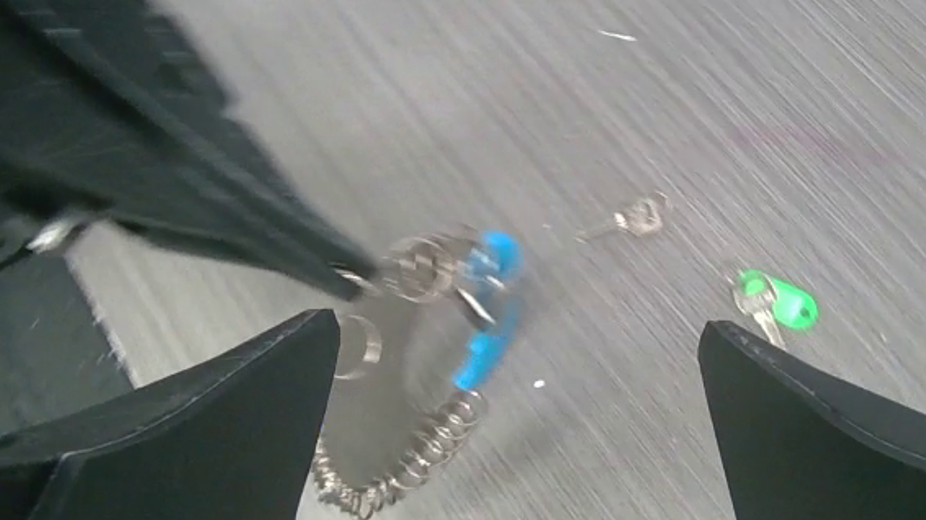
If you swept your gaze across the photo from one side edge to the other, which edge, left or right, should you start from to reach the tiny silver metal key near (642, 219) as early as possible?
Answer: right
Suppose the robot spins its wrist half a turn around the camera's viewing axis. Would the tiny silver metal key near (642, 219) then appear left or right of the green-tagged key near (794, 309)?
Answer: right
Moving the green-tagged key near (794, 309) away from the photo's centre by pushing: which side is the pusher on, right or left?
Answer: left
